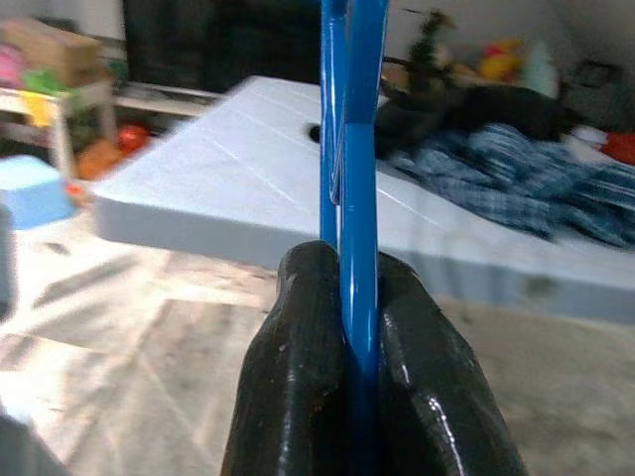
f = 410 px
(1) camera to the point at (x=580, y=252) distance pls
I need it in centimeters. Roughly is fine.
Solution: 40 centimeters.
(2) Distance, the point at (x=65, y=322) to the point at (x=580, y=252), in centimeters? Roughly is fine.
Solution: 127 centimeters.
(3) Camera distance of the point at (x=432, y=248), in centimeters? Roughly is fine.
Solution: 35 centimeters.
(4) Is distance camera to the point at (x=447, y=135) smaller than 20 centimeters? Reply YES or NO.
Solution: NO.
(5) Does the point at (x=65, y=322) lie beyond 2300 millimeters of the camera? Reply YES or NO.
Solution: NO.
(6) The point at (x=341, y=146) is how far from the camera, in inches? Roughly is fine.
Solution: 3 inches.
